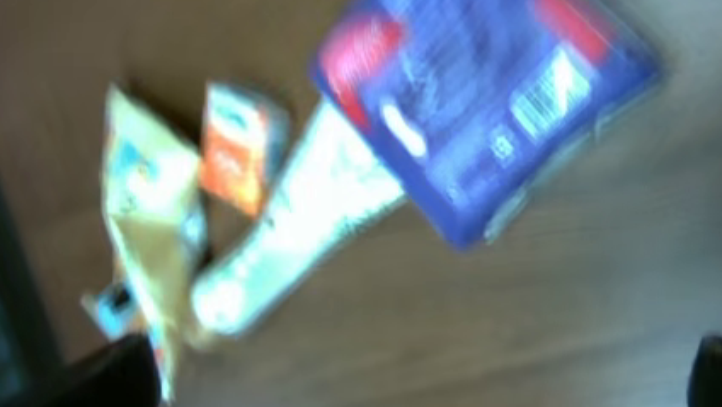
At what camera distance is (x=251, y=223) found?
16.46 inches

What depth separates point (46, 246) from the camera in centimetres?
60.0

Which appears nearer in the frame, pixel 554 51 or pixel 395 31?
pixel 554 51

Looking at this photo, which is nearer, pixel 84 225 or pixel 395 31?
pixel 395 31

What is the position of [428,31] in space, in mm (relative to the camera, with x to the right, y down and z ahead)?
(30, -76, 236)

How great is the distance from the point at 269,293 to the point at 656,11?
0.954ft

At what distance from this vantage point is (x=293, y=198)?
13.43 inches

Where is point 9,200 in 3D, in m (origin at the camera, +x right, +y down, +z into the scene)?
(-0.367, -0.005, 0.622)

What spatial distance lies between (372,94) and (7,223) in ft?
1.724

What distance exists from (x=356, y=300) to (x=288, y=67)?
0.161m

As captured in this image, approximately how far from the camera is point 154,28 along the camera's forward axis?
428 mm

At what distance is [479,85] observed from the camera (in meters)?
0.232

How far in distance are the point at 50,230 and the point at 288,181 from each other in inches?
14.33

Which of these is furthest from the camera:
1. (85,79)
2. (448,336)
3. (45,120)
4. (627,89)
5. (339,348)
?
(45,120)

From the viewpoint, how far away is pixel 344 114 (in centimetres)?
26.8

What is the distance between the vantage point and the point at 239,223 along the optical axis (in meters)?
0.426

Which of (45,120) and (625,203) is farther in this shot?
(45,120)

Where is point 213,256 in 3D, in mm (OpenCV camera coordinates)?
(-114, 40, 452)

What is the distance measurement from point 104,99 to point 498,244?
0.358 meters

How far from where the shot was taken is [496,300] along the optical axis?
0.318 m

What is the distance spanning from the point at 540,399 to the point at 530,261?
3.31 inches

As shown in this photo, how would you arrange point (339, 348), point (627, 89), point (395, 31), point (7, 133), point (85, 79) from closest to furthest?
point (627, 89) < point (395, 31) < point (339, 348) < point (85, 79) < point (7, 133)

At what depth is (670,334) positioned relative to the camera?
266 mm
